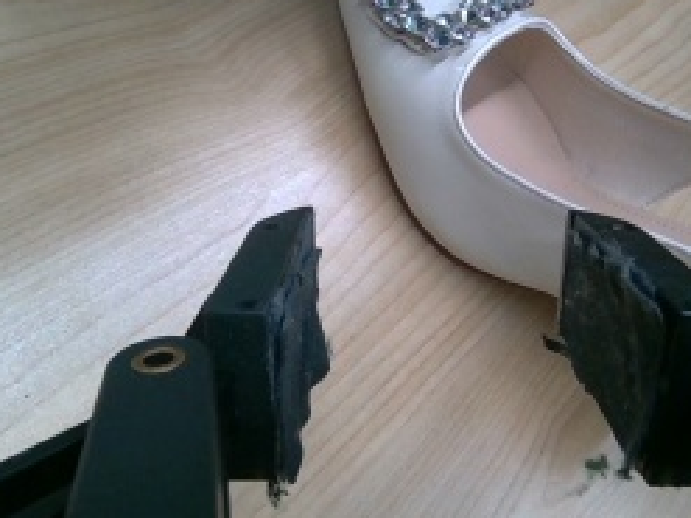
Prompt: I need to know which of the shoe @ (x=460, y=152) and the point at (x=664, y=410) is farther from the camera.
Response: the shoe @ (x=460, y=152)

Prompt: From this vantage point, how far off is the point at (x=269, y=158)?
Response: 196 mm

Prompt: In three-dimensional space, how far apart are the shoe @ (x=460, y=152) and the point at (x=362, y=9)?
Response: 59 mm

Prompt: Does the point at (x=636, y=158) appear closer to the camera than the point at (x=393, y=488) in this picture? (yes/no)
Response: no

